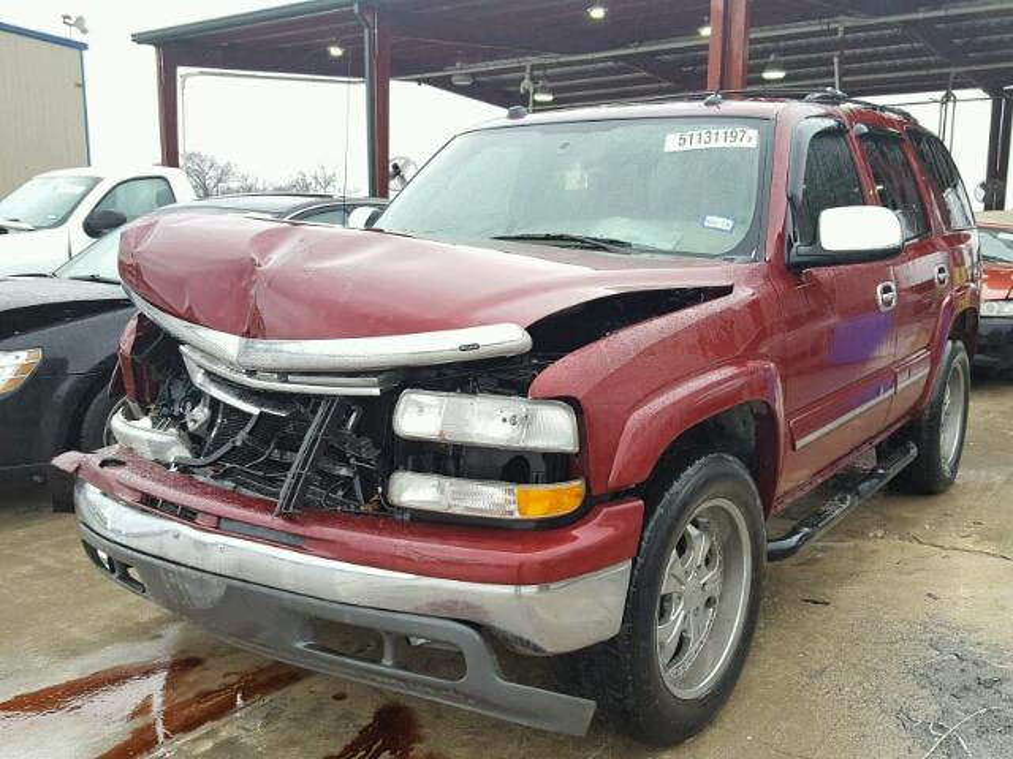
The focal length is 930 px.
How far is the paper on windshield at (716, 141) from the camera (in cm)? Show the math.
Edge pixels: (664, 142), (758, 136)
Real size ≈ 34.7 cm
Size in the image = sqrt((758 - 664)^2 + (142 - 136)^2) = 94 px
Distance from the camera = focal length * real size / size in the image = 930 * 34.7 / 94 = 343.3 cm
